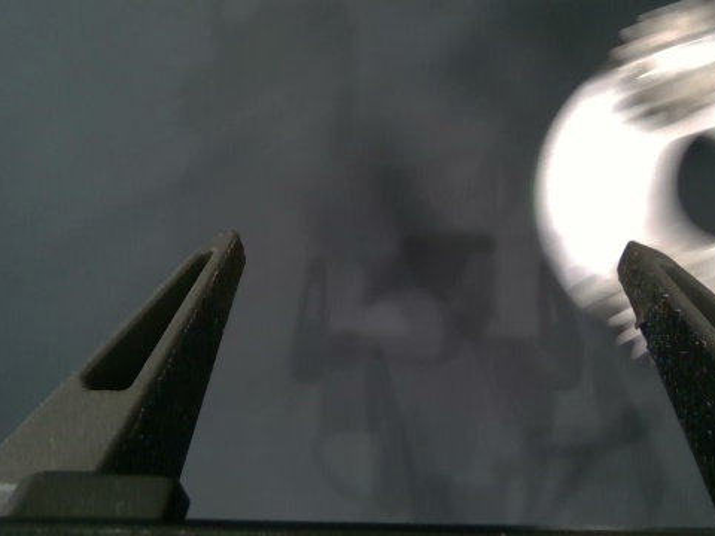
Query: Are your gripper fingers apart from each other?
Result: Yes, there is a gap between your two fingers.
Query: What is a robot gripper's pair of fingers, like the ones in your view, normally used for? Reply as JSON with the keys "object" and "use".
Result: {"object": "gripper fingers", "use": "grasping and holding objects"}
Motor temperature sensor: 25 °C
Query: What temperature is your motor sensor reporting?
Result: Your motor temperature sensor reports 25 °C.
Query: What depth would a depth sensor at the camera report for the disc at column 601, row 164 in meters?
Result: 0.205
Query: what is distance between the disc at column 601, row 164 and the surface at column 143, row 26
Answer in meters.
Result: 0.220
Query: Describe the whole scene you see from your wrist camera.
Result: Two dark, tapered gripper fingers reach in from the lower left and right edges, standing apart over a smooth dark grey surface. At the upper right, a bright, blurry, round metallic part with a hole in its middle is partly cut off by the edge of the view. The surface shows faint, blurred shadows or reflections.
